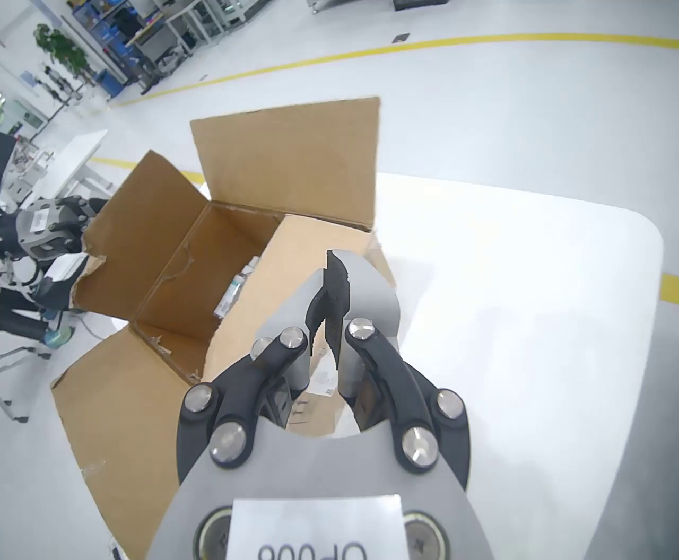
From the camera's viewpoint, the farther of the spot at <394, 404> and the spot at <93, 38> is the spot at <93, 38>.
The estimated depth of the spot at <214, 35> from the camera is 11.7ft.
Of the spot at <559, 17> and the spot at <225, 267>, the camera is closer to the spot at <225, 267>.
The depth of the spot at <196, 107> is 8.6ft.
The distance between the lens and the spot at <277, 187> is 1.1ft.
